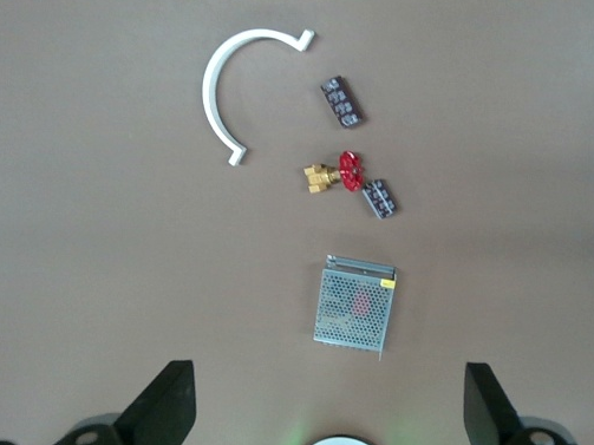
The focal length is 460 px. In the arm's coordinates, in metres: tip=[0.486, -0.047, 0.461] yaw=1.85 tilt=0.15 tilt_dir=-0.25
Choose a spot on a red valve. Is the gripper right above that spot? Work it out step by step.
Red valve: at (350, 165)
Spot straight below the gripper: (375, 189)
Offset right in the picture ≈ -0.031 m
Offset up in the picture ≈ 0.034 m
Picture right, in the arm's axes = (cos(yaw), sin(yaw)) = (cos(1.85), sin(1.85)) = (-0.276, 0.961)
Picture up, in the arm's axes = (-sin(yaw), cos(yaw)) = (-0.961, -0.276)
Move = offset right · picture right + offset up · picture up = -0.031 · (-0.276, 0.961) + 0.034 · (-0.961, -0.276) = (-0.024, -0.039) m
New position = tip + move = (0.486, -0.047) + (-0.024, -0.039) = (0.462, -0.086) m
Length of the move = √((-0.024)² + (-0.039)²) = 0.046 m
Lined up (within 0.02 m)? 0.046 ≥ 0.02, so no
